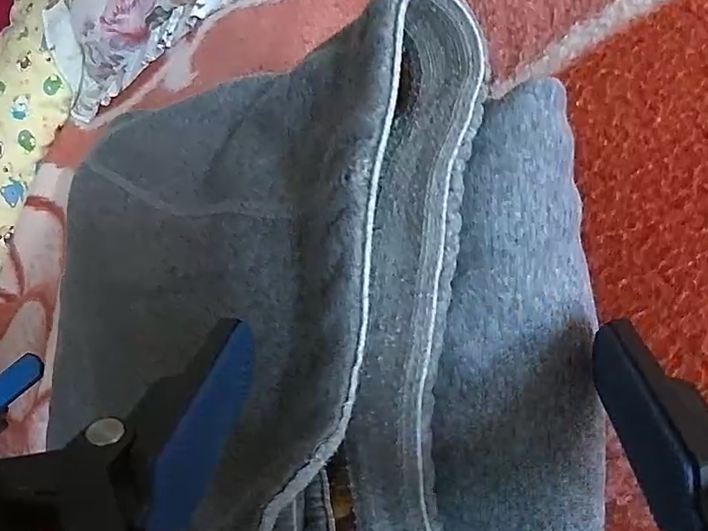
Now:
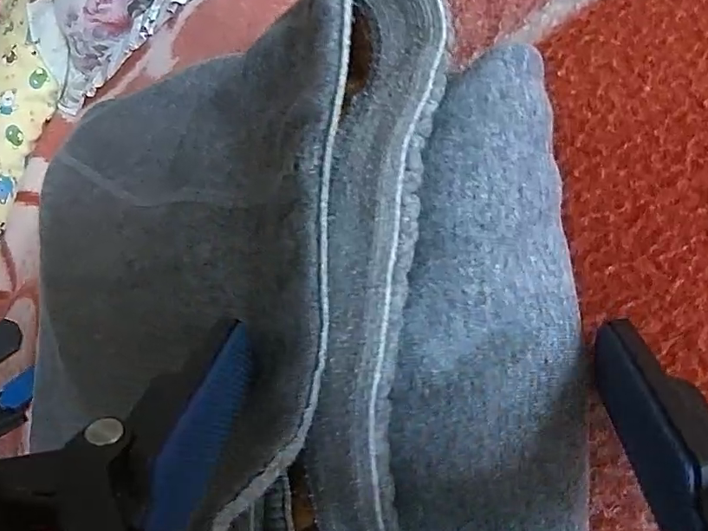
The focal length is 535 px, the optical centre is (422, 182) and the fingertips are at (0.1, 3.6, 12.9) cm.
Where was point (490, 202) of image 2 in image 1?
[522, 220]
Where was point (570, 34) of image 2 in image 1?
[587, 66]
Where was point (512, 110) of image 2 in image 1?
[542, 139]
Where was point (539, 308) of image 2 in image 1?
[564, 314]
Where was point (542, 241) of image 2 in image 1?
[566, 255]
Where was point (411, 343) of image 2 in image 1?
[452, 344]
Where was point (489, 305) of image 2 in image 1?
[521, 311]
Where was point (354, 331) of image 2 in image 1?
[402, 333]
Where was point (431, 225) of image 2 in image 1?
[471, 239]
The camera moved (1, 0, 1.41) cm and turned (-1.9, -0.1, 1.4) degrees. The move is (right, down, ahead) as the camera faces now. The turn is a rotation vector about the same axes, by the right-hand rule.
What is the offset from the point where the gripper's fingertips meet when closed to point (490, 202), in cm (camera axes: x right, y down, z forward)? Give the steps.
In image 1: (522, 220)
Lens distortion: small
Without the rotation = (522, 220) rotated by (1.9, 0.1, -1.4) degrees = (523, 200)
Shift in x = 523 - 490 = 33 px
Pixels from centre = 523 - 422 = 101 px
Depth = (focal length * move right - pixels from centre * move ahead) / shift = (535 * 1 - 101 * 1.41) / 33 = (535 - 142.41) / 33 = 392.59 / 33 = 11.9 cm
Right of the camera = (x - centre x) * depth / focal length = (490 - 422) * 11.9 / 535 = 1.5 cm
Down from the camera = (y - centre y) * depth / focal length = (202 - 182) * 11.9 / 535 = 0.4 cm
From the fingertips = (right, down, depth) - fingertips = (1.5, 0.4, 11.9) - (0.1, 3.6, 12.9) = (1.4, -3.2, -1.0) cm
Is that point where the fingertips would close? no
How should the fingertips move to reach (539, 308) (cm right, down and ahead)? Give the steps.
In image 1: (564, 314)
Lens distortion: too large to triangulate
Estimated depth ≈ 11.3 cm
Right of the camera ≈ 2.6 cm
Down from the camera ≈ 2.8 cm
From the fingertips = (right, down, depth) - fingertips = (2.6, 2.8, 11.3) - (0.1, 3.6, 12.9) = (2.5, -0.8, -1.6) cm
Is that point where the fingertips would close? maybe
